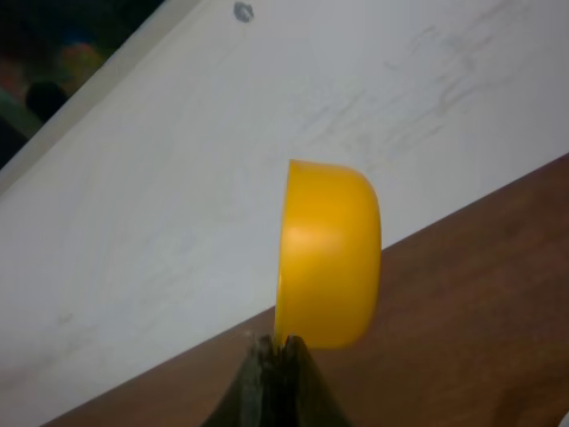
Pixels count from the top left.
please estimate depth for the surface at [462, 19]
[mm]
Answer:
about 373 mm
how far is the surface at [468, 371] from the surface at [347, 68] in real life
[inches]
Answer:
about 12.3 in
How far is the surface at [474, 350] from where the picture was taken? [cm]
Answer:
about 34.8 cm
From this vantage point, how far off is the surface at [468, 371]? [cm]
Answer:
about 33.7 cm
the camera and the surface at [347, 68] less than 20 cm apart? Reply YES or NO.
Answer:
NO
